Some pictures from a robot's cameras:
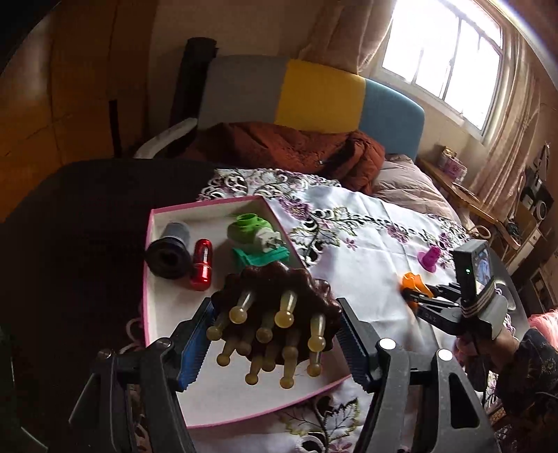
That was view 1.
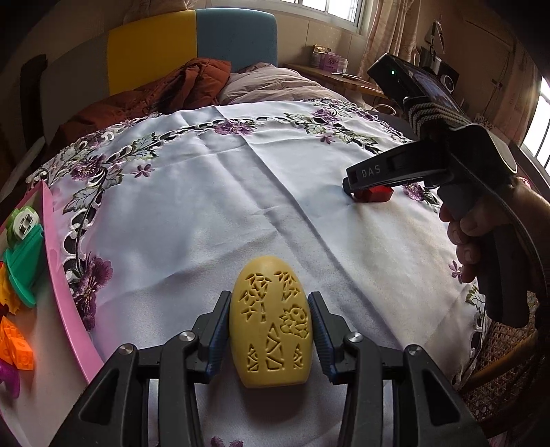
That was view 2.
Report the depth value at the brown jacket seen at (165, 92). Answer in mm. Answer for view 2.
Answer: 457
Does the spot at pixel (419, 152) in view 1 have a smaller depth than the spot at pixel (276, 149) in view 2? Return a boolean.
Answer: False
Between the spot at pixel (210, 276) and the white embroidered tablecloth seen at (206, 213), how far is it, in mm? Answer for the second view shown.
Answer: 61
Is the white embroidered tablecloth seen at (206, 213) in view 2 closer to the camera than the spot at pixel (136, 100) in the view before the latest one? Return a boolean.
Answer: True
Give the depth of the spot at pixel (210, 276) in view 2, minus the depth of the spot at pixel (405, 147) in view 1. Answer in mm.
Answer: -727
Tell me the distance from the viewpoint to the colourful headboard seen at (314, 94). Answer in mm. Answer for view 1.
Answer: 778
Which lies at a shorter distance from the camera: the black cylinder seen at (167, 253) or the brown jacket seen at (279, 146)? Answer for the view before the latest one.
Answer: black cylinder
